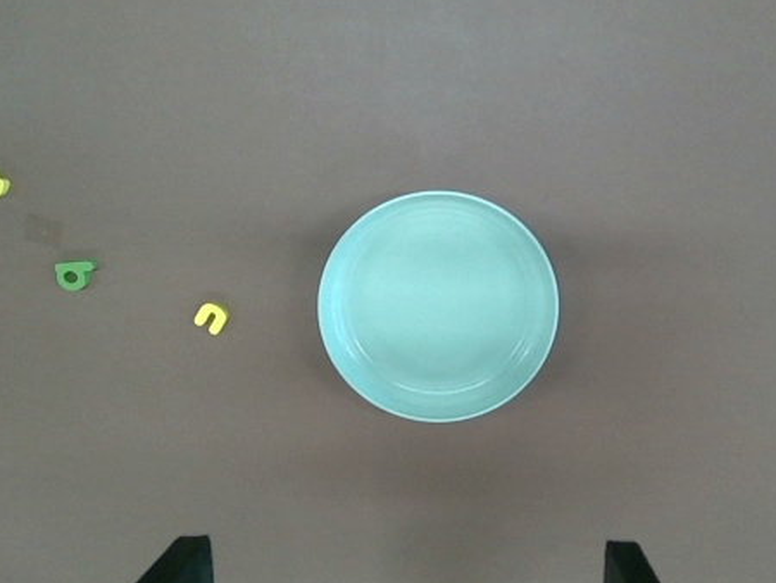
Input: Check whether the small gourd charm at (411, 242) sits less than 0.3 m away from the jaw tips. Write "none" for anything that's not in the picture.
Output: none
